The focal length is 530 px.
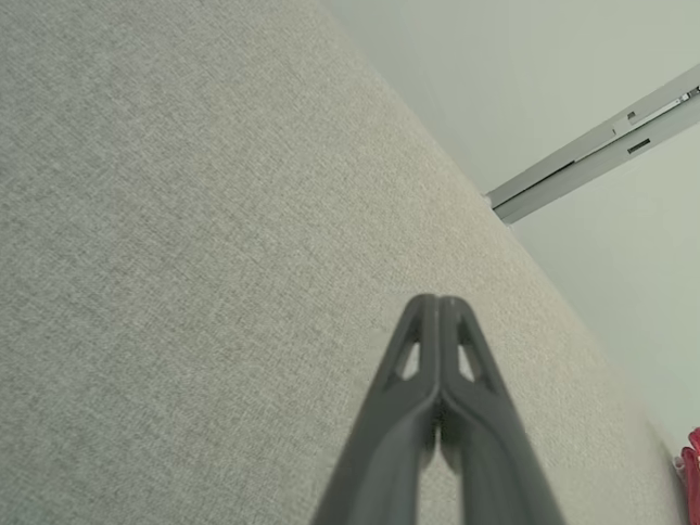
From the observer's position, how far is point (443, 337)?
8.6 centimetres

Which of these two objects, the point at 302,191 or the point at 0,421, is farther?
the point at 302,191

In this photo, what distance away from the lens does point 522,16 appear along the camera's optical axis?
0.711 m

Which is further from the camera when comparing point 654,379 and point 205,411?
point 654,379

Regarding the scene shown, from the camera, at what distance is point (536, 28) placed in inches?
28.09

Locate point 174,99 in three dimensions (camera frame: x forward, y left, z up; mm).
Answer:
(256, 79, 75)

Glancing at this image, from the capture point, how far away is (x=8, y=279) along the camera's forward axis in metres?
0.177

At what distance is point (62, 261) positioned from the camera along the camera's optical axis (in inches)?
7.48

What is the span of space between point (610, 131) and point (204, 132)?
2.302 feet

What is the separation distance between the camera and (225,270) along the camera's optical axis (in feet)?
0.759

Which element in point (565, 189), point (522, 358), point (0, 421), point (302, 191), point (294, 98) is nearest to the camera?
point (0, 421)

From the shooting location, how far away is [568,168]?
821mm

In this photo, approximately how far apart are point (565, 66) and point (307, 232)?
62.1 centimetres

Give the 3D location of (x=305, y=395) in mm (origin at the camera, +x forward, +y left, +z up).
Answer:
(231, 18, -57)

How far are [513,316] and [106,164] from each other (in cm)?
30.2

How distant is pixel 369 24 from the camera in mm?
773

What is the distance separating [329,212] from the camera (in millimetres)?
298

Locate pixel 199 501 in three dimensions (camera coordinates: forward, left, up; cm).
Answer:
(18.6, 5.1, -8.2)

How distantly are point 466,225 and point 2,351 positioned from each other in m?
0.326

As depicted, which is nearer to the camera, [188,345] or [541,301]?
[188,345]

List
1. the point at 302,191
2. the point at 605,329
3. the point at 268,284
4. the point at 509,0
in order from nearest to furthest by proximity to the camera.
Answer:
the point at 268,284, the point at 302,191, the point at 509,0, the point at 605,329

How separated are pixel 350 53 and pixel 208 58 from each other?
6.47 inches

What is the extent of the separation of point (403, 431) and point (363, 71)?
1.288 feet
